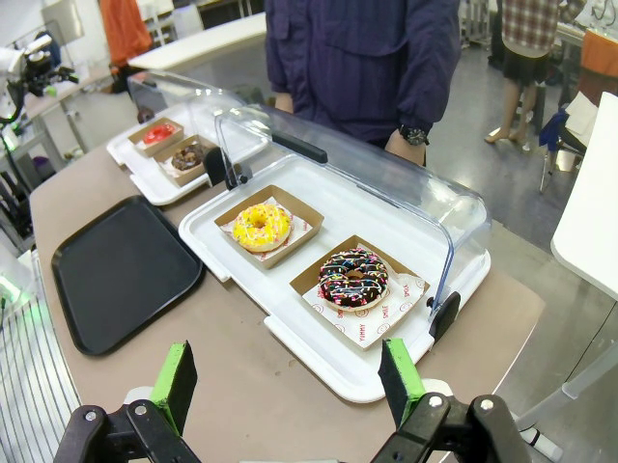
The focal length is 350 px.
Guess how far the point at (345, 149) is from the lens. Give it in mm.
About 407 millimeters
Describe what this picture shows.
A robot gripper with green-lined fingers faces a table holding a black tray and donuts in cardboard boxes on white trays with clear covers, while a person stands behind it.
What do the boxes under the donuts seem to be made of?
They seem to be made of brown cardboard.
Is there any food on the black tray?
No, it's empty.
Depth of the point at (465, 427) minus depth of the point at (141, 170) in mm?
About -700 millimeters
